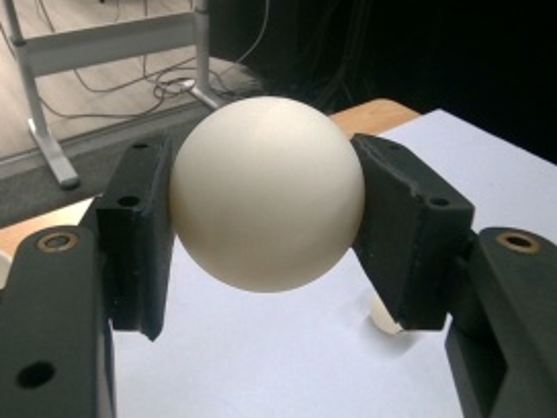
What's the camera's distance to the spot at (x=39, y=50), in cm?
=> 150.6
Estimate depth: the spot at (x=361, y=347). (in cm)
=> 35.9
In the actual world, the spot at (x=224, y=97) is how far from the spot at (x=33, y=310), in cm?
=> 219.1
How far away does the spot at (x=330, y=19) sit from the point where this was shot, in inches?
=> 68.1
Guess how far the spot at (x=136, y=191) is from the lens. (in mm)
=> 84
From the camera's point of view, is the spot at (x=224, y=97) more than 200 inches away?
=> No.
